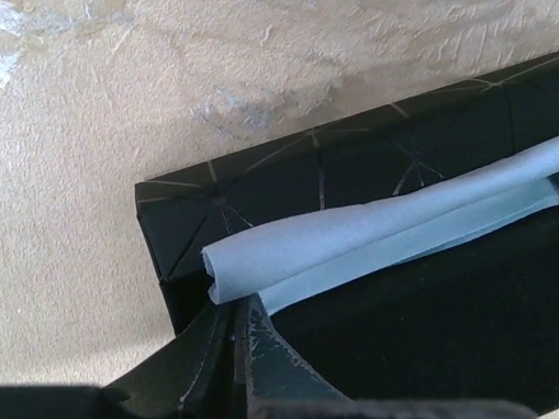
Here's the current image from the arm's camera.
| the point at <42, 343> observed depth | 6 in |
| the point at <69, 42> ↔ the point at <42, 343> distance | 3 in |
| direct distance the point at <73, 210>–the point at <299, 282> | 3 in |
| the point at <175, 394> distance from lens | 3 in |
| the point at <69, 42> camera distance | 5 in |
